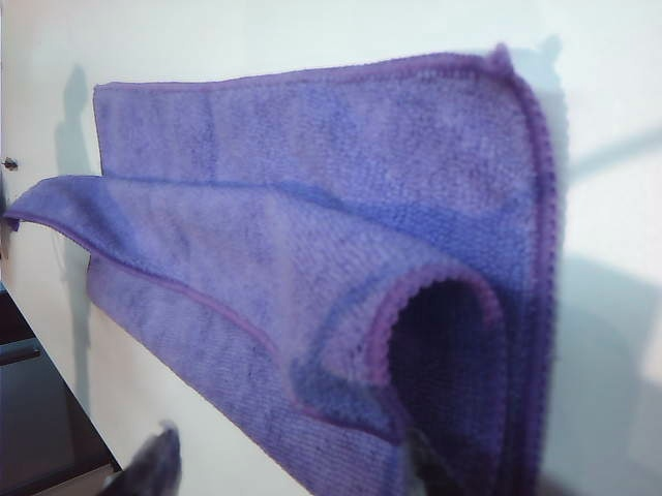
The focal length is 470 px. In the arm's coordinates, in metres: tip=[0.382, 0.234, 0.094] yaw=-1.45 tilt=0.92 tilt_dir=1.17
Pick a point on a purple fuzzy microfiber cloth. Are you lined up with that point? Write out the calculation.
Purple fuzzy microfiber cloth: pixel (323, 240)
Spot straight below the gripper: (432, 373)
Error right in the picture ~ -0.029 m
Error up in the picture ~ 0.034 m
Picture right, in the arm's axes = (cos(yaw), sin(yaw)) = (cos(-1.45), sin(-1.45)) = (0.121, -0.993)
Picture up, in the arm's axes = (-sin(yaw), cos(yaw)) = (0.993, 0.121)
Move = error right * picture right + error up * picture up = -0.029 * (0.121, -0.993) + 0.034 * (0.993, 0.121) = (0.030, 0.033) m
Goal = tip + move = (0.382, 0.234) + (0.030, 0.033) = (0.412, 0.267) m
Length of the move = sqrt(0.030**2 + 0.033**2) = 0.045 m
Lined up (within 0.02 m)? 0.045 >= 0.02, so no
